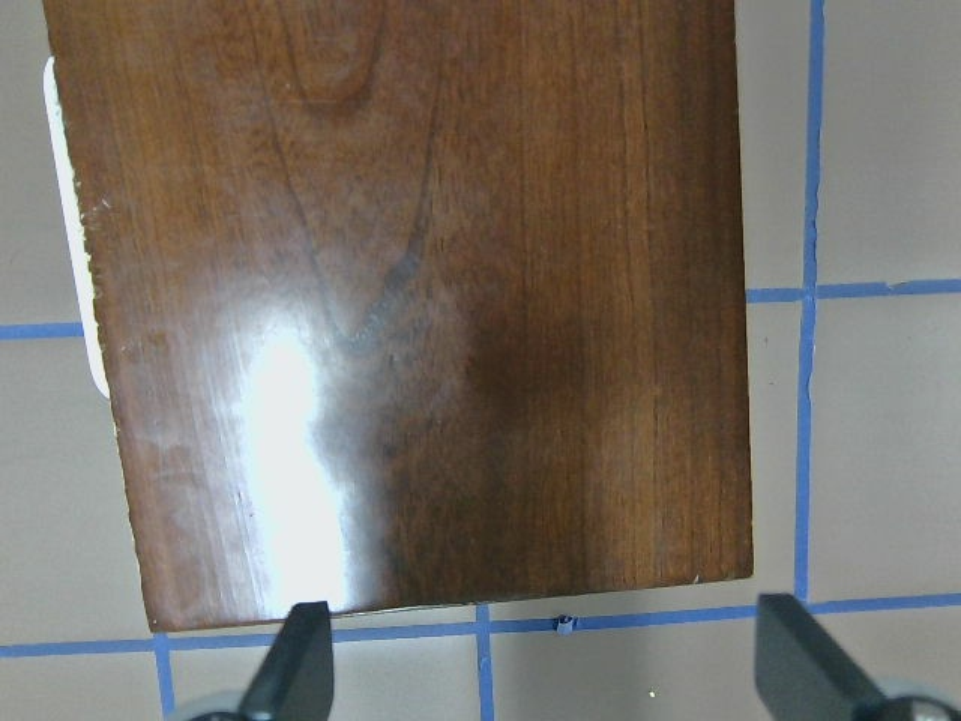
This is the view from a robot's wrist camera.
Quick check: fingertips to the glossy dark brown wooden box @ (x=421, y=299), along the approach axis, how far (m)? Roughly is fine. Still 0.13 m.
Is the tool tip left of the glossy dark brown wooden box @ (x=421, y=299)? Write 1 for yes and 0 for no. 0
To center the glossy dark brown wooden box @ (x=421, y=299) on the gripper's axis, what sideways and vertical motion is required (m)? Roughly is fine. It's 0.04 m to the left and 0.07 m up.
